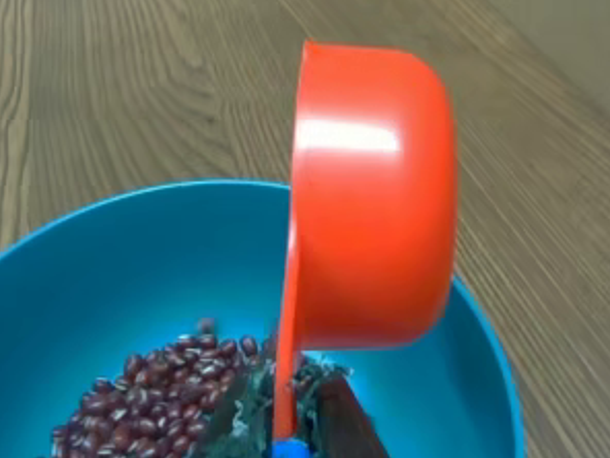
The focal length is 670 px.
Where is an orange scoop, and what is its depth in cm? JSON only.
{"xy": [369, 256], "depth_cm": 11.2}
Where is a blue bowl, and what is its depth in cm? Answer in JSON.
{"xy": [163, 256], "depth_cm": 24.7}
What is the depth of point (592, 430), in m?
0.279
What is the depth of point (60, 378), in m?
0.231
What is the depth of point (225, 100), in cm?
46.0
